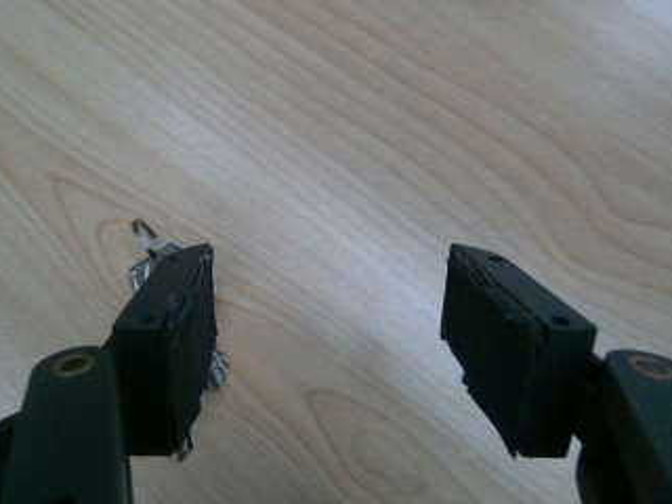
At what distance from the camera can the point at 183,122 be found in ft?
0.588

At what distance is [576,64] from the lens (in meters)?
0.195

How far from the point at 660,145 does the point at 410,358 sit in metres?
0.127

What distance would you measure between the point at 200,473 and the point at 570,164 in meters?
0.172

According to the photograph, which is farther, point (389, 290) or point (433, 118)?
point (433, 118)

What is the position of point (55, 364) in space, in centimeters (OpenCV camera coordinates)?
(-4.1, 1.6, 6.2)

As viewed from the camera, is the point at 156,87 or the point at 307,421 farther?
the point at 156,87

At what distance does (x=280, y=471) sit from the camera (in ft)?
0.471

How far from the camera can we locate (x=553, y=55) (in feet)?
0.642

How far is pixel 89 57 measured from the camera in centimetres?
18.7

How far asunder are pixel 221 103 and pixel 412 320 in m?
0.113

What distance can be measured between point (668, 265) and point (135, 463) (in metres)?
0.194

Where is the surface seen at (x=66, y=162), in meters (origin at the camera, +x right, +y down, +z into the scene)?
(-0.108, -0.036, 0.172)

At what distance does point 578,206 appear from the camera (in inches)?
6.94

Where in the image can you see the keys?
(154, 257)

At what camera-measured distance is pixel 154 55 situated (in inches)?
7.41

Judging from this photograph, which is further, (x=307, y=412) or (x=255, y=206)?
(x=255, y=206)

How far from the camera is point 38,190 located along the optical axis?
168 mm
